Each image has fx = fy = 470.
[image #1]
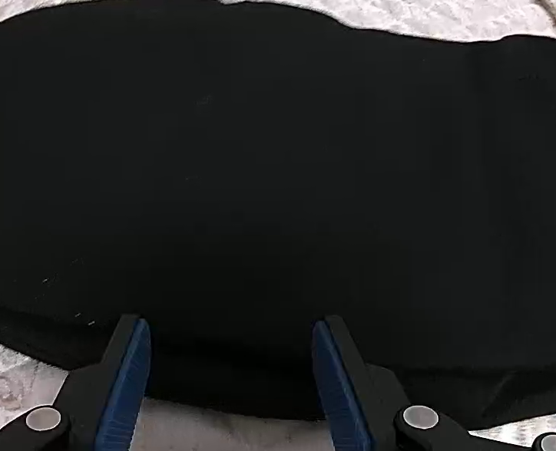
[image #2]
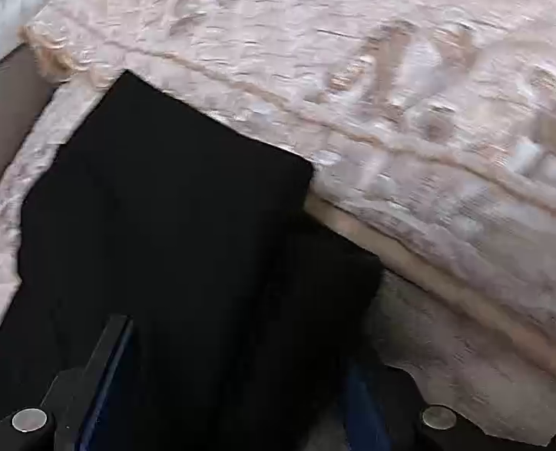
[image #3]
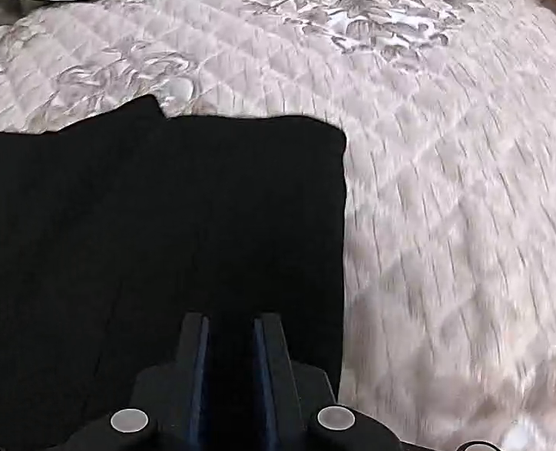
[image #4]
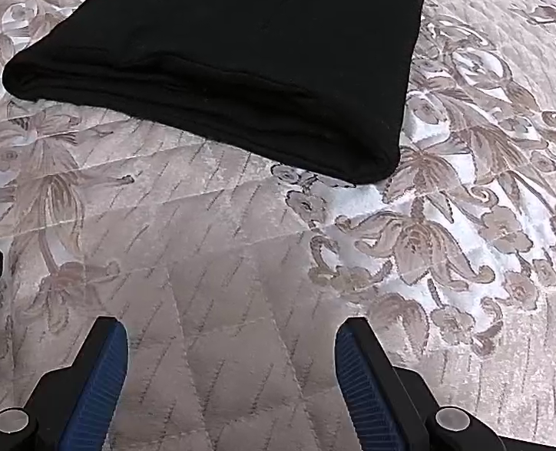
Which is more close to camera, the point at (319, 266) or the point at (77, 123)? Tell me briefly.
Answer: It looks like the point at (319, 266) is nearer.
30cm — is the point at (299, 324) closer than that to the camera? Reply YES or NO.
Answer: YES
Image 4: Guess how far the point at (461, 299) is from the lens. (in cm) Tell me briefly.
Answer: That's 15.5cm.
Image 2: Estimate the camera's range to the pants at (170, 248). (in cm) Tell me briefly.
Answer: About 13.7cm.
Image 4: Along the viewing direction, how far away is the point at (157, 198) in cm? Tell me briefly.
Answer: I'd say 17.8cm.
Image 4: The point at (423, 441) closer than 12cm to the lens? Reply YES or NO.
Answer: YES
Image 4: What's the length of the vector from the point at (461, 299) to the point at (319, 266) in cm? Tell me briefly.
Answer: Looks like 5.2cm.
